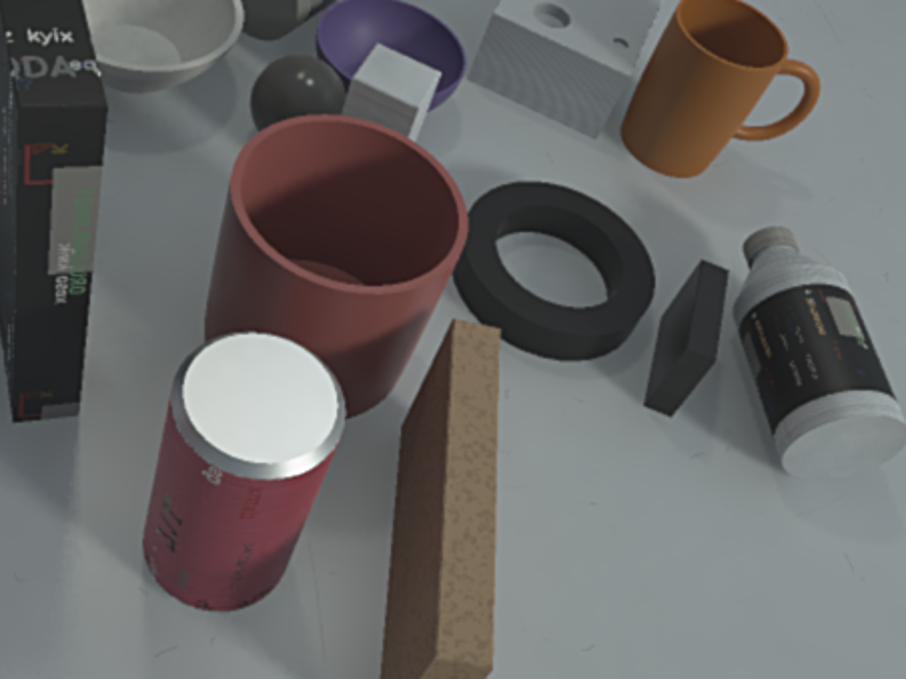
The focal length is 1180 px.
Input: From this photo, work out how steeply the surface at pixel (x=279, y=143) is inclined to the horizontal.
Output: 89 deg
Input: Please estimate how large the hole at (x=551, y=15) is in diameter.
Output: 2.6 cm
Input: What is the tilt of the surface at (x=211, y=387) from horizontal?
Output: 0 deg
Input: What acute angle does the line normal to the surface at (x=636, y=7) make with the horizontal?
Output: 90 deg
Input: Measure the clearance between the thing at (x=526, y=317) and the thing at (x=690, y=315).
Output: 1.3 cm
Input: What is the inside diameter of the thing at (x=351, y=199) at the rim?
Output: 10.3 cm
